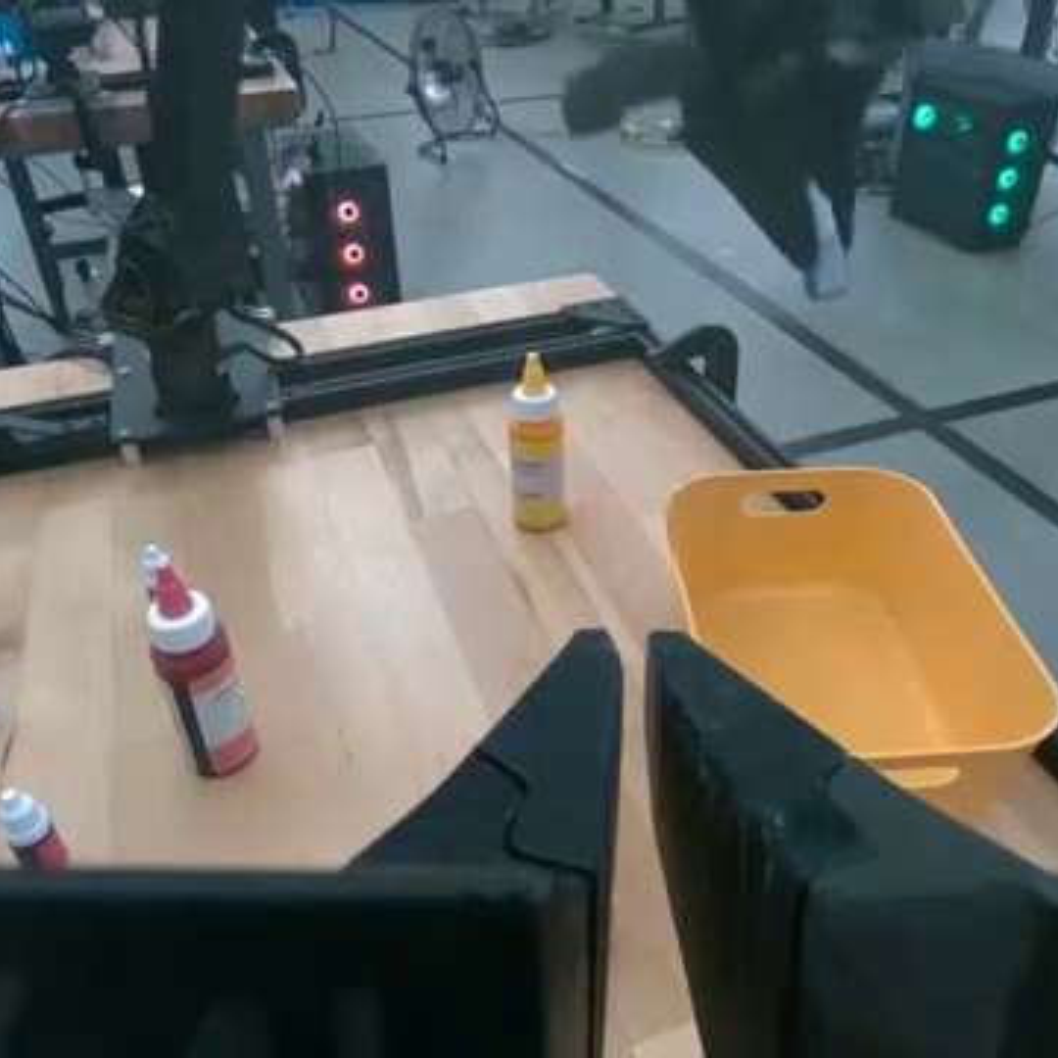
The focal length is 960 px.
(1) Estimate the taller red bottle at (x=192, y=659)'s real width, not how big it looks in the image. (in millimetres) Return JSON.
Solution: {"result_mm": 32}
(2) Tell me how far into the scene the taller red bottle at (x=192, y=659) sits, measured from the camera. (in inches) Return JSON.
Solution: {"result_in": 16.9}
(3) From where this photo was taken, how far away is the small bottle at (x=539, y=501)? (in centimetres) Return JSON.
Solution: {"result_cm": 62.2}
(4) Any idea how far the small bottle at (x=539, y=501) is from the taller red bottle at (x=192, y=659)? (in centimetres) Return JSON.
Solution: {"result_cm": 26.0}
